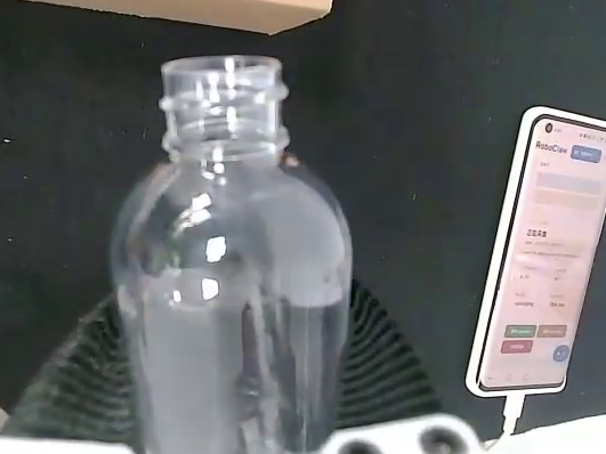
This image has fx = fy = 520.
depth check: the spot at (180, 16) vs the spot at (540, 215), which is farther spot at (540, 215)
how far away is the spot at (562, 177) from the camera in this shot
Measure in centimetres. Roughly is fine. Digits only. 29
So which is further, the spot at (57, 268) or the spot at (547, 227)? spot at (547, 227)
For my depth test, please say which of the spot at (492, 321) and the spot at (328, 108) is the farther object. spot at (492, 321)
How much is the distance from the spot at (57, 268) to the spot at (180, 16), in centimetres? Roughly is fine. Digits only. 11
